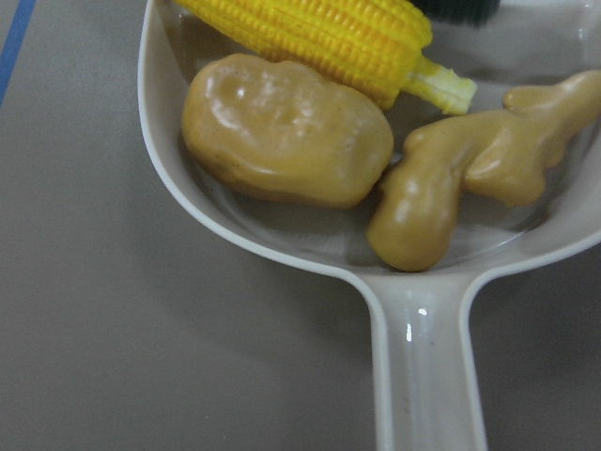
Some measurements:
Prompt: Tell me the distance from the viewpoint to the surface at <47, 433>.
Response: 20.6 cm

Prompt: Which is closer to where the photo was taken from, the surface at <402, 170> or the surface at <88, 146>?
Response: the surface at <402, 170>

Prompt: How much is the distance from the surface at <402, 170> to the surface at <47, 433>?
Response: 20.7 cm

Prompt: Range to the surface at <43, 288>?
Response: 22.0 cm

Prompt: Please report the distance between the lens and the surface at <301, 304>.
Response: 21.1 cm

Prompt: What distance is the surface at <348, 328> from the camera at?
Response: 20.8 cm

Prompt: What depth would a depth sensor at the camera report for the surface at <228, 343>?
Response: 20.9 cm

